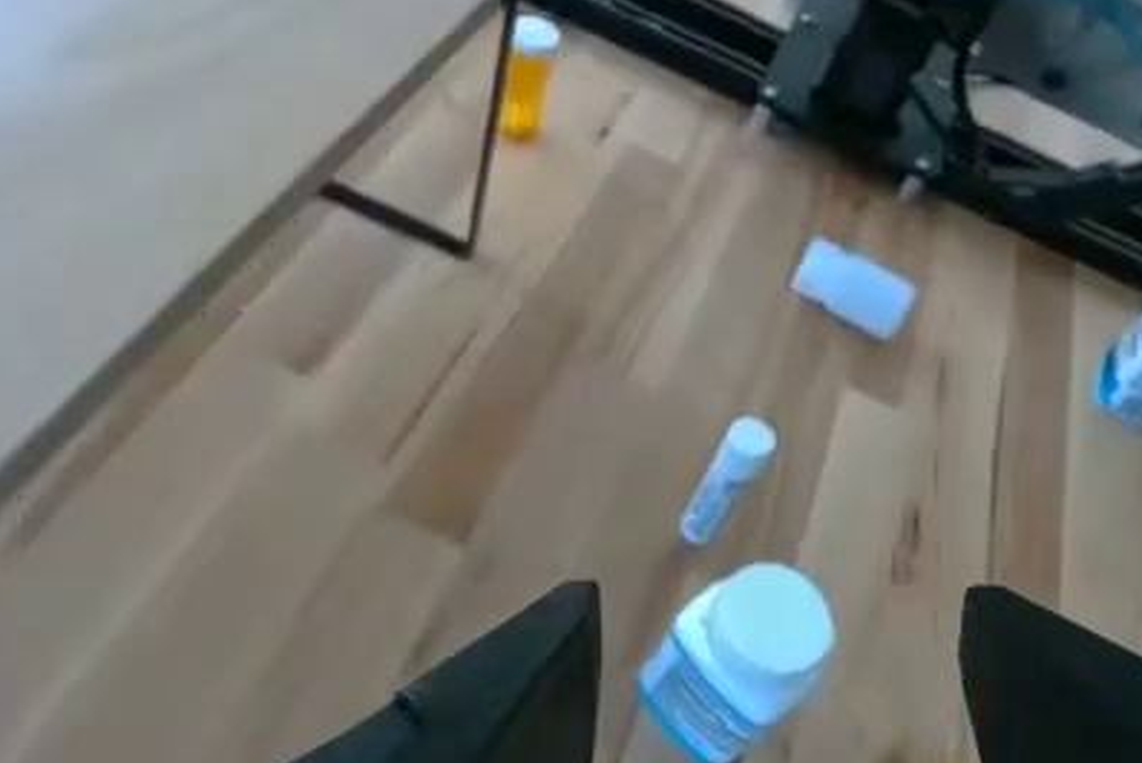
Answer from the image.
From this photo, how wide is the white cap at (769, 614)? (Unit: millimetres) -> roughly 41mm
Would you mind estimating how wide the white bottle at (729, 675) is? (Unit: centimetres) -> roughly 4.9cm
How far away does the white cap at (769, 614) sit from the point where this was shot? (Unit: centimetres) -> roughly 30.6cm
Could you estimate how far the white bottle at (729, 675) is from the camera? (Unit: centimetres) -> roughly 30.9cm
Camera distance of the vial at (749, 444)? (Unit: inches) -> roughly 14.1in
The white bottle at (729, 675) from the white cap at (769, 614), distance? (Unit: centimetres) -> roughly 2.5cm
